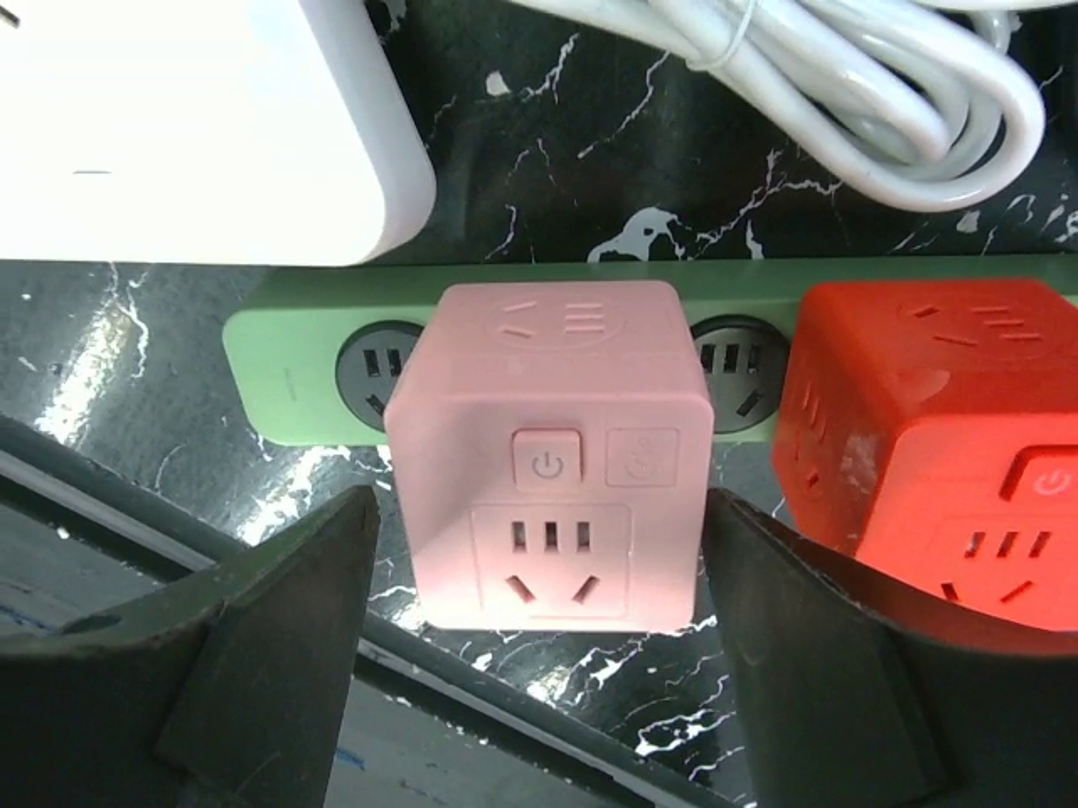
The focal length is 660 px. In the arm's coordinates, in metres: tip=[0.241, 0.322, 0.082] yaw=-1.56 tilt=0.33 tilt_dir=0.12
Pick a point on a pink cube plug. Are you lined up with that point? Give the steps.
Pink cube plug: at (548, 453)
Going straight down, the gripper lands at: (537, 497)
Offset right in the image: about 0.003 m
Offset up in the image: about 0.024 m
Image right, in the arm's axes = (cos(yaw), sin(yaw)) = (cos(-1.56), sin(-1.56)) = (0.011, -1.000)
Image up, in the arm's axes = (-sin(yaw), cos(yaw)) = (1.000, 0.011)
Move = offset right * image right + offset up * image up = 0.003 * (0.011, -1.000) + 0.024 * (1.000, 0.011) = (0.024, -0.003) m
Target = tip + move = (0.241, 0.322) + (0.024, -0.003) = (0.265, 0.319) m
Length of the move = sqrt(0.024^2 + (-0.003)^2) = 0.024 m
Lined up (within 0.02 m)? 0.024 >= 0.02, so no
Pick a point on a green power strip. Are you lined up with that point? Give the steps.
Green power strip: at (304, 379)
Going straight down, the gripper lands at: (537, 497)
Offset right in the image: about -0.068 m
Offset up in the image: about 0.007 m
Image right, in the arm's axes = (cos(yaw), sin(yaw)) = (cos(-1.56), sin(-1.56)) = (0.011, -1.000)
Image up, in the arm's axes = (-sin(yaw), cos(yaw)) = (1.000, 0.011)
Move = offset right * image right + offset up * image up = -0.068 * (0.011, -1.000) + 0.007 * (1.000, 0.011) = (0.006, 0.068) m
Target = tip + move = (0.241, 0.322) + (0.006, 0.068) = (0.247, 0.390) m
Length of the move = sqrt(0.006^2 + 0.068^2) = 0.068 m
Lined up (within 0.02 m)? 0.068 >= 0.02, so no
